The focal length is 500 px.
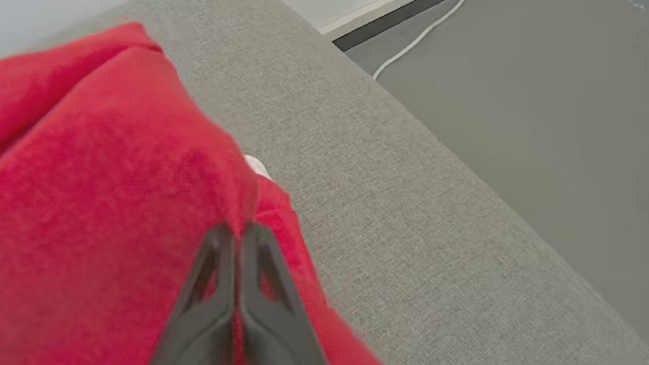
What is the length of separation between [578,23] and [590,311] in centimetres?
65.5

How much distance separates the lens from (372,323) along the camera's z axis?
24.6 cm

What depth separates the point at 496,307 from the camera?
256mm

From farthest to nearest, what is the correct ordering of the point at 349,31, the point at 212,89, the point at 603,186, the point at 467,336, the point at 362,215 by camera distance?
the point at 349,31 > the point at 603,186 > the point at 212,89 > the point at 362,215 > the point at 467,336

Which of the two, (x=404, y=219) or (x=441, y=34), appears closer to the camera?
(x=404, y=219)

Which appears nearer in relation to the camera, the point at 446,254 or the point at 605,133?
the point at 446,254

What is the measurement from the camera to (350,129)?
12.35 inches

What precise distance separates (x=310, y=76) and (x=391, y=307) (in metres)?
0.17

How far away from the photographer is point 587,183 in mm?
645

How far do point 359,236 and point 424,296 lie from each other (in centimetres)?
4.5

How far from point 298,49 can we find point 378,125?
0.297ft

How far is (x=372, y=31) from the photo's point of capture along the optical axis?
782 mm

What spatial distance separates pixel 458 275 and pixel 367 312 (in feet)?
0.17

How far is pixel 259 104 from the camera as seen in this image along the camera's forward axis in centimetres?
32.3

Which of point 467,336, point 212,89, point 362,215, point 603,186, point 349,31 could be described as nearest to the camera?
point 467,336

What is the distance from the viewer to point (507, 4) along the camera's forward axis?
2.671 ft

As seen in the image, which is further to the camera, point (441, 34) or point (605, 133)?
point (441, 34)

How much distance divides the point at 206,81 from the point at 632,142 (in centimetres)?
57.9

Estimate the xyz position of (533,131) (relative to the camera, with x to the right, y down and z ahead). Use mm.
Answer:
(268, -66, 684)

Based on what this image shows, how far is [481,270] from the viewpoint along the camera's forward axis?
0.876 feet

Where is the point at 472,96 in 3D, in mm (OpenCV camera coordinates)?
(202, -119, 718)

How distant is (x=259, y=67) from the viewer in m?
0.34

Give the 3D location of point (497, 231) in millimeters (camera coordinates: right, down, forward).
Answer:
(92, 26, 283)
